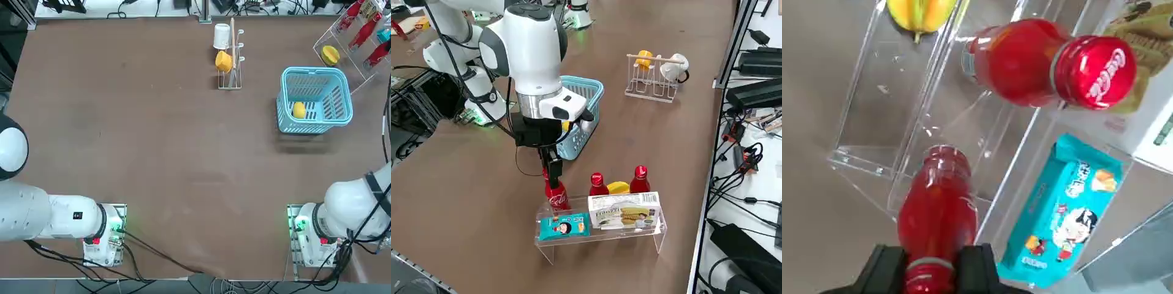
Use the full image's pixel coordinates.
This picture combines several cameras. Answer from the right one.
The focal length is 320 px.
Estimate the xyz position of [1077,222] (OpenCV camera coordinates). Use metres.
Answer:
(0.072, 0.054, 0.233)

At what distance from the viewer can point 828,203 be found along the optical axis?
1.251 feet

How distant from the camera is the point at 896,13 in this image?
0.986ft

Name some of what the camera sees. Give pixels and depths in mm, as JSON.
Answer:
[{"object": "red bottle", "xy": [936, 215], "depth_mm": 150}]

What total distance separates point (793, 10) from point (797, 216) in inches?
9.34

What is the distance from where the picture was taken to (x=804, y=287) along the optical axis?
1.337 feet

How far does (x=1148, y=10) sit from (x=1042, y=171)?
0.387ft

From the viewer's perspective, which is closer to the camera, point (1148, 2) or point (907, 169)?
point (1148, 2)

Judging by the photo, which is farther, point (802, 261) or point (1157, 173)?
point (1157, 173)

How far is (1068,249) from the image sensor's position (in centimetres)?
23.9

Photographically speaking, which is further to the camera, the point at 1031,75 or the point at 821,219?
the point at 821,219

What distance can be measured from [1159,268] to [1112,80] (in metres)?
1.020

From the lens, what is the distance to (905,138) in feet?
1.241

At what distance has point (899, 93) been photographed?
0.362 meters

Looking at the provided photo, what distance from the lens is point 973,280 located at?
0.112 metres

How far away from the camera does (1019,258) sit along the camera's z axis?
9.32 inches

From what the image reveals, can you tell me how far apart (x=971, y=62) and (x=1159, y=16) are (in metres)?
0.125

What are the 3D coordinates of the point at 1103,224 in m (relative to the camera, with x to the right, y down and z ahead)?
(0.184, 0.114, 0.475)
